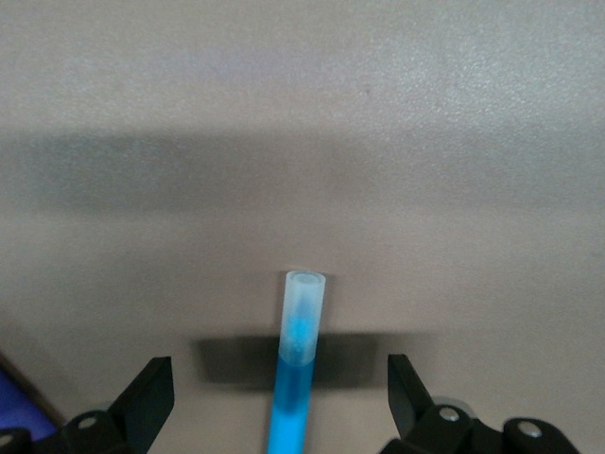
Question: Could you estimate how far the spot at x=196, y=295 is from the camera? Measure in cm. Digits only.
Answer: 15.2

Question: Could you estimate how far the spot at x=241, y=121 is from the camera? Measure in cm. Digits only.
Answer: 13.3

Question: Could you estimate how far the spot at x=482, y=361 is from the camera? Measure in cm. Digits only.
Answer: 15.7

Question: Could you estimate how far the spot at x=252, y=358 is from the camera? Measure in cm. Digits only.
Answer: 15.9

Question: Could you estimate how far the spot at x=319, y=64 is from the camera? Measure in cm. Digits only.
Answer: 12.7

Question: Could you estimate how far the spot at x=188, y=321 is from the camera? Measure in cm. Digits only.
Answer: 15.5

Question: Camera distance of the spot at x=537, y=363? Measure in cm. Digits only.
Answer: 15.6

